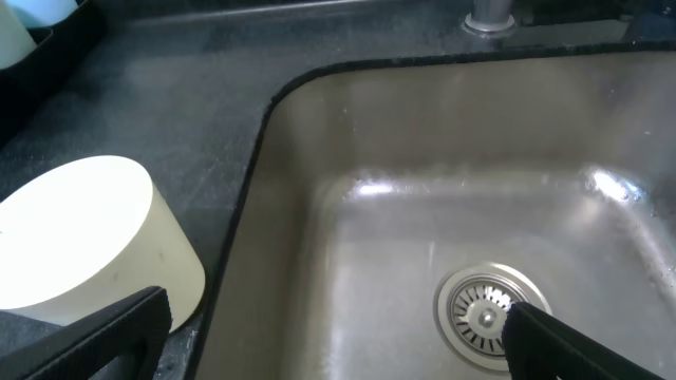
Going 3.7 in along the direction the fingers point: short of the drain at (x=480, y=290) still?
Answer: yes
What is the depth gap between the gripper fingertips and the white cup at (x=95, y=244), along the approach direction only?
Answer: 38 mm
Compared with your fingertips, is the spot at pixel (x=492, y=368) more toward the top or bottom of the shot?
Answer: bottom
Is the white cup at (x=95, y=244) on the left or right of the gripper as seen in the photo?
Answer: left
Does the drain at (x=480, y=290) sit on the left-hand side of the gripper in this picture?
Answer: no
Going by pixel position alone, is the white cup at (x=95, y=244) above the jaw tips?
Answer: yes
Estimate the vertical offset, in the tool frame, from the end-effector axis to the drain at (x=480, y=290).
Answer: 206 mm down
